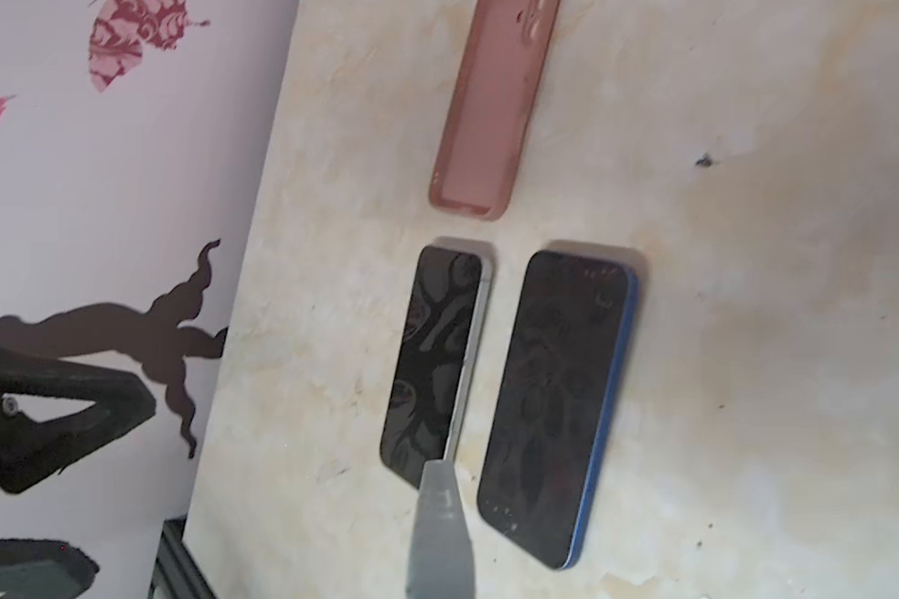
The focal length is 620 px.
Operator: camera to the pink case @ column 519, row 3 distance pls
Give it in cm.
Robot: 40.1cm.
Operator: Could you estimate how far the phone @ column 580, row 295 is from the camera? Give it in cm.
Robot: 31.7cm.
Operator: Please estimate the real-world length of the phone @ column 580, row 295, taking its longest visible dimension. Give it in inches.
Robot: 5.7in.
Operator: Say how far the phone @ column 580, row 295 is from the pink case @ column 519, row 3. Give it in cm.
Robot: 19.9cm.
